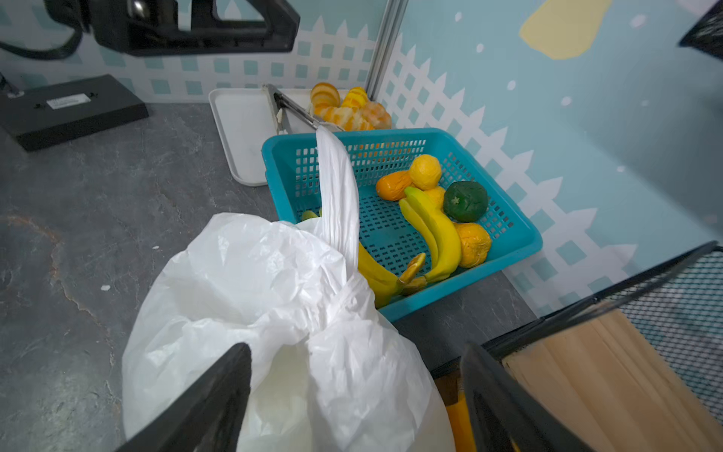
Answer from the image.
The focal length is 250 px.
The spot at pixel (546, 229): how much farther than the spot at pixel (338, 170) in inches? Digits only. 9.1
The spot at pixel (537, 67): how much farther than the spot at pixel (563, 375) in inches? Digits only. 8.5
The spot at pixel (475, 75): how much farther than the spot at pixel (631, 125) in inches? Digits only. 6.5
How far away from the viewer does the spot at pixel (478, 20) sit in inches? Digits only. 18.2
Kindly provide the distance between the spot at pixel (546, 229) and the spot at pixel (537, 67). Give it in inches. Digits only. 9.6
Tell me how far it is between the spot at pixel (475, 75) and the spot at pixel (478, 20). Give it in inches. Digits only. 3.4
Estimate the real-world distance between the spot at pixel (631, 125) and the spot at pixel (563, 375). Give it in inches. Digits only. 12.8
